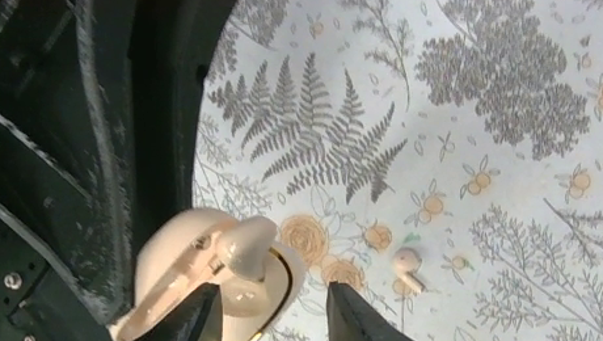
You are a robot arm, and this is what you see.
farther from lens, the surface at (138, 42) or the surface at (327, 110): The surface at (327, 110).
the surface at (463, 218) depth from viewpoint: 392 millimetres.
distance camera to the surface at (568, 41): 388 millimetres.
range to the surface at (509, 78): 395 millimetres.
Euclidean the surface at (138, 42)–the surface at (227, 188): 251 millimetres.
